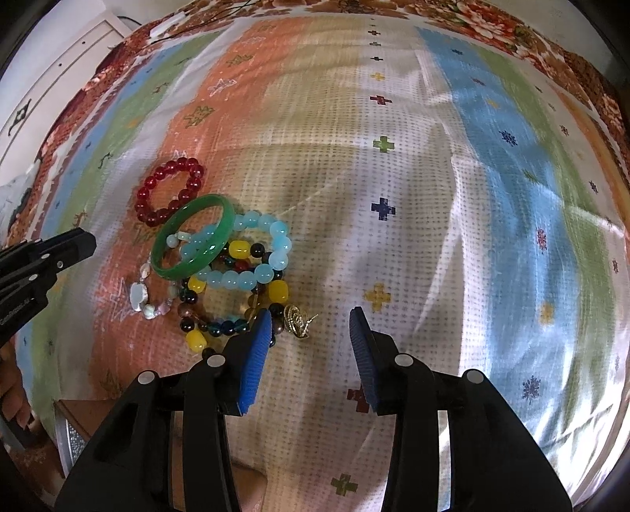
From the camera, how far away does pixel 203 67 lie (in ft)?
0.84

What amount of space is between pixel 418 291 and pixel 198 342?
0.443 ft

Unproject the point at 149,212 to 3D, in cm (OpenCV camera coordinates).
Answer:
(-14.4, -3.9, 17.4)

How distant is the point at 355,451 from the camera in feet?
0.34

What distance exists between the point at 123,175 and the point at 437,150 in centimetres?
31.2

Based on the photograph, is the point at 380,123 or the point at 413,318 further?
the point at 380,123

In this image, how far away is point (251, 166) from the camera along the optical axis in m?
0.17

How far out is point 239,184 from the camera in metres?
0.17

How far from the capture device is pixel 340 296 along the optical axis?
137 mm

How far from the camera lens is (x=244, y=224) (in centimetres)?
15.6

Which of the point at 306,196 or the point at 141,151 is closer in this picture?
the point at 306,196

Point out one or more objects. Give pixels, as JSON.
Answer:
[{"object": "white cabinet", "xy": [59, 71]}, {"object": "green bangle", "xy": [189, 268]}, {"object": "red bead bracelet", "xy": [171, 191]}, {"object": "pale stone bracelet", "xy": [140, 295]}, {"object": "light blue bead bracelet", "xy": [276, 232]}]

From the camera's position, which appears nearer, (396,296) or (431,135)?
(396,296)

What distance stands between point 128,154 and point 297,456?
339 millimetres

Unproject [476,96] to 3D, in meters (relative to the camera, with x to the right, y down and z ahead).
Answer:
(0.189, -0.188, 0.186)

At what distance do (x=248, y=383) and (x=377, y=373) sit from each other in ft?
0.14

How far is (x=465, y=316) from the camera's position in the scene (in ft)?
0.40

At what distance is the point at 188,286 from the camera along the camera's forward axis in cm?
14.6
